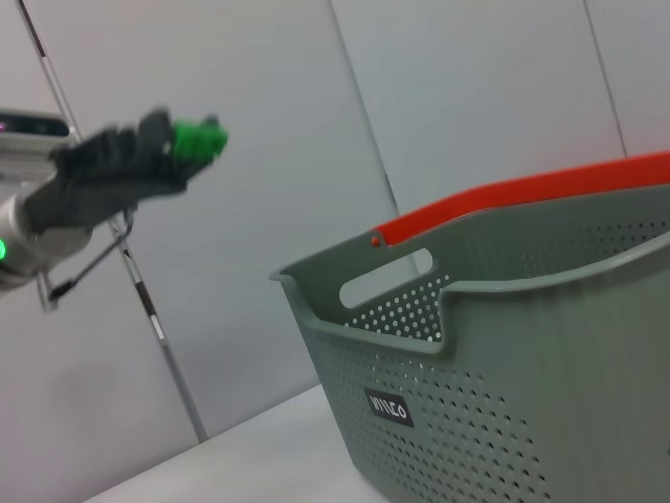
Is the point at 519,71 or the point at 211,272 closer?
the point at 519,71

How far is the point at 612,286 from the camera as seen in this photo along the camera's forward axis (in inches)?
10.39

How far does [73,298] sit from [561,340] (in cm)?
61.2

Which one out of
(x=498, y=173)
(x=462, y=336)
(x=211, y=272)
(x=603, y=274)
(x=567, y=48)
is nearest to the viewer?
(x=603, y=274)

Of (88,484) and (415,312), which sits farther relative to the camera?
(88,484)

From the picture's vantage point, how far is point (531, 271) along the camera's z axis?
0.624m

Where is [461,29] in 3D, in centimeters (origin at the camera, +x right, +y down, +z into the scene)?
(12.3, -23.1, 65.8)

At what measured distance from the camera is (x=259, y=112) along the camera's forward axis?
802 millimetres

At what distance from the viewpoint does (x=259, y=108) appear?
80.1cm

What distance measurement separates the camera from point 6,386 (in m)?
0.715

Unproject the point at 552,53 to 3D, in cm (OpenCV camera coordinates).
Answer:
(19.0, -18.0, 57.6)

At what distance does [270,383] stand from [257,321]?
8.3 cm

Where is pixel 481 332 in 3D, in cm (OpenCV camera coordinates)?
(6.8, 3.8, 30.7)

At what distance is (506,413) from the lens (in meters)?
0.321

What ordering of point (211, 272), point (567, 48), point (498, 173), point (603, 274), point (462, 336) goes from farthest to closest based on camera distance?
point (211, 272) → point (498, 173) → point (567, 48) → point (462, 336) → point (603, 274)

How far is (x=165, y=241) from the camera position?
0.769 meters

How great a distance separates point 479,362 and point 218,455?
0.486 meters

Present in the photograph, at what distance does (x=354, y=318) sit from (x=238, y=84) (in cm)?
35.7

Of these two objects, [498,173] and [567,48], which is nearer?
[567,48]

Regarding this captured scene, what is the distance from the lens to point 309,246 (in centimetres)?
83.5

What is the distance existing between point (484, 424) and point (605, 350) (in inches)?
3.59

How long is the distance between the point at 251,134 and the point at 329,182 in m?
0.119

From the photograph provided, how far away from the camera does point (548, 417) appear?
0.976 feet
